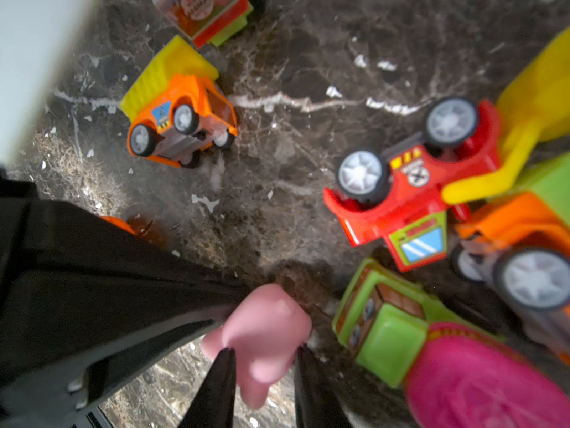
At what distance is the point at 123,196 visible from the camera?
148 mm

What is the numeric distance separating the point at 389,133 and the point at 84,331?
0.357 feet

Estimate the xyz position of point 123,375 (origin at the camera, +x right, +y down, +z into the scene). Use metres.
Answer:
(-0.063, 0.058, 0.085)

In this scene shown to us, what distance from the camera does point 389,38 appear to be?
0.298 ft

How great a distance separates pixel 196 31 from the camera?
95 mm

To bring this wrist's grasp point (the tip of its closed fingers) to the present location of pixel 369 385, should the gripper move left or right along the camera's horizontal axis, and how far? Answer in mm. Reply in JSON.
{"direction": "right", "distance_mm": 42}

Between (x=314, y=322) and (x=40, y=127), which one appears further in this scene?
(x=40, y=127)

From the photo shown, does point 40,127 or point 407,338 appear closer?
point 407,338

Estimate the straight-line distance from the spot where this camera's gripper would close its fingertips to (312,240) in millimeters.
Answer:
48

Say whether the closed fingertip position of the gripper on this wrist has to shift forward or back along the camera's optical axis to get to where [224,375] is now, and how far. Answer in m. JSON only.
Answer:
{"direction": "back", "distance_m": 0.021}

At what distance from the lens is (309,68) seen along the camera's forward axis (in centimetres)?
10.1

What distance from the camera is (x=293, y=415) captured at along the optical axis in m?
0.110

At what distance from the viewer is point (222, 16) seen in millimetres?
92

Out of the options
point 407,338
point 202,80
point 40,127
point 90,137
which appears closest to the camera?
point 407,338

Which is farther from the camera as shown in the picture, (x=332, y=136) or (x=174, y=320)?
(x=332, y=136)

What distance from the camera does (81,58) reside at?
157 mm

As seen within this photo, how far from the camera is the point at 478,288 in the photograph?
0.084 meters

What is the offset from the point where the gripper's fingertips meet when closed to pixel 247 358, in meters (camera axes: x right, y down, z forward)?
(-0.005, -0.002, -0.006)

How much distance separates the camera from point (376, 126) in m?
0.093

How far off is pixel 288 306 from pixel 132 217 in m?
0.117

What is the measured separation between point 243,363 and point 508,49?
12.8cm

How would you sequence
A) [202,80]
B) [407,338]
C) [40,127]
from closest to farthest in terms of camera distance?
1. [407,338]
2. [202,80]
3. [40,127]

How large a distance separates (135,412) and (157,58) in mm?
202

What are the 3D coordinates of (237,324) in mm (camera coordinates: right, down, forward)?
(-18, 39, 89)

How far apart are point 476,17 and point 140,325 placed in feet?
0.439

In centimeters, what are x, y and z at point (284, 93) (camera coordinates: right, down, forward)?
(-0.1, -4.9, 10.6)

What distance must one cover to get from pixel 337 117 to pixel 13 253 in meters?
0.110
